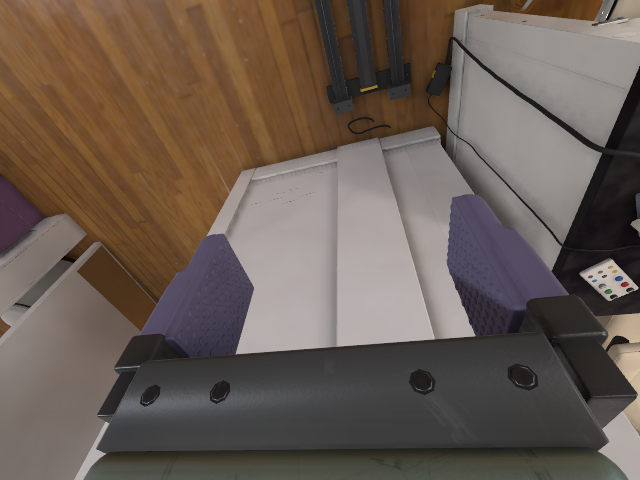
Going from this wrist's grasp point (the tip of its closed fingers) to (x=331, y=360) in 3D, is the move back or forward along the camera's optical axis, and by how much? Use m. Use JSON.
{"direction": "back", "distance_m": 0.067}

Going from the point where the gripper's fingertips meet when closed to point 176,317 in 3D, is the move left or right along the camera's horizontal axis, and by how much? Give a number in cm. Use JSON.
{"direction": "left", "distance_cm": 5.5}

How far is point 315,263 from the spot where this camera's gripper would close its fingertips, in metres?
0.603

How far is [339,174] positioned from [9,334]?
4.808ft

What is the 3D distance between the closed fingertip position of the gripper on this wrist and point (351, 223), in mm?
658

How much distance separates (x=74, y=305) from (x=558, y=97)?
1960mm

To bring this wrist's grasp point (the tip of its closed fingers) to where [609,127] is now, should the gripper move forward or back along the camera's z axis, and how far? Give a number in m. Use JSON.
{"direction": "forward", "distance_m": 0.288}

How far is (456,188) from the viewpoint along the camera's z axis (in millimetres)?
811

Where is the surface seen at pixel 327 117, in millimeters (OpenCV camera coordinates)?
(29, -478, 1129)

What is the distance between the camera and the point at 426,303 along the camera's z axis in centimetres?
56.2

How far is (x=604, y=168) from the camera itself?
0.430m

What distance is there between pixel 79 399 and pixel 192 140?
4.436 ft

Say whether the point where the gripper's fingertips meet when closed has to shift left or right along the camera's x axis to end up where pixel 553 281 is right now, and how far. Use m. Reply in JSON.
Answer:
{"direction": "right", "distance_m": 0.051}

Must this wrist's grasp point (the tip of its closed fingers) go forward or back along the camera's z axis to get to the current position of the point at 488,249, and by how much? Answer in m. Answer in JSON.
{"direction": "back", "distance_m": 0.044}

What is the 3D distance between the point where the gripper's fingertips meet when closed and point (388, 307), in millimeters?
457

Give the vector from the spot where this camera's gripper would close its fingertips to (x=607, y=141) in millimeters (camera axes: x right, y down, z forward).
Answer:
(408, -147, 287)

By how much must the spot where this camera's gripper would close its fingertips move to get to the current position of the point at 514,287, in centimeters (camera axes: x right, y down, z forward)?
(4.3, 0.8, -5.6)

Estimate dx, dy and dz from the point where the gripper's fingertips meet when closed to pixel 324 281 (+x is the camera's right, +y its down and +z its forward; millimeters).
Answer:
(2, 93, 545)

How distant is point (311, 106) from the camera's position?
1106mm

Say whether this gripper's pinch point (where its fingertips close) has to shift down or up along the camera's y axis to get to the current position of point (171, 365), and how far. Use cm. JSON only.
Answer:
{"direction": "down", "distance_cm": 2.7}
